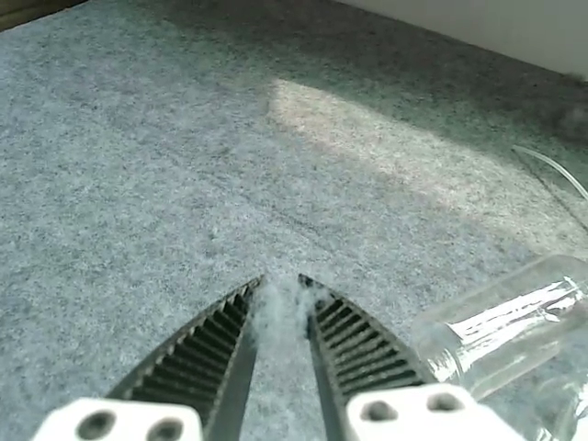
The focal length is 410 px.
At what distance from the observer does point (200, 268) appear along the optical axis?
23.3 cm

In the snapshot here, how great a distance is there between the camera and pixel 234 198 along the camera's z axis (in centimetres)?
26.8

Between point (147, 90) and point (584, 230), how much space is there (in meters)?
0.332

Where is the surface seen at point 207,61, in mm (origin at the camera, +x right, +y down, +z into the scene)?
(-77, -141, 370)

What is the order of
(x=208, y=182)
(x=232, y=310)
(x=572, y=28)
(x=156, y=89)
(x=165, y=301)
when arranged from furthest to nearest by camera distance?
(x=572, y=28) → (x=156, y=89) → (x=208, y=182) → (x=165, y=301) → (x=232, y=310)

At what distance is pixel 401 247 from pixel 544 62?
0.284 metres

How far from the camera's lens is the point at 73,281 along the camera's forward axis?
223 mm

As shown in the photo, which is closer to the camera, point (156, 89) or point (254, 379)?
point (254, 379)

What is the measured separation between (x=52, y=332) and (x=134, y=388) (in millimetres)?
153

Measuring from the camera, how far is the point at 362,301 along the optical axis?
22.4cm

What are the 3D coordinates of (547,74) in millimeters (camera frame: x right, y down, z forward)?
(235, -134, 385)

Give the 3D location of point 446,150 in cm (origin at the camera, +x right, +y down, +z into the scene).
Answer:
(11.3, -5.2, 30.9)

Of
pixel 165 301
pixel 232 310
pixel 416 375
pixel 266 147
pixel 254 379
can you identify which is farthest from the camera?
pixel 266 147

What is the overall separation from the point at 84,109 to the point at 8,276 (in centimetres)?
14.7

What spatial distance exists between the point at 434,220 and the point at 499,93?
0.563ft

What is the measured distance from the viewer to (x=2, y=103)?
0.316m

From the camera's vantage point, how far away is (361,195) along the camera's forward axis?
27.5cm

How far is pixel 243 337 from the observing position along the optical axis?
107 mm

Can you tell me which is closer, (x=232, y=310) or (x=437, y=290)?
(x=232, y=310)

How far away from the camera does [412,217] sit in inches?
10.43

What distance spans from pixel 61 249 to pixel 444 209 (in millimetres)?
233

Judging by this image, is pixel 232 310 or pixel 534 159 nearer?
pixel 232 310

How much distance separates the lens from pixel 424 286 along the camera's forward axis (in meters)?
0.233
